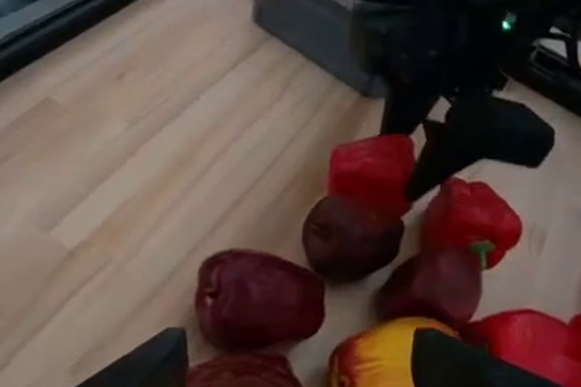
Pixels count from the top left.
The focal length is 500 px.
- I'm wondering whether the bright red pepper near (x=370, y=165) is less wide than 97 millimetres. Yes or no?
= yes
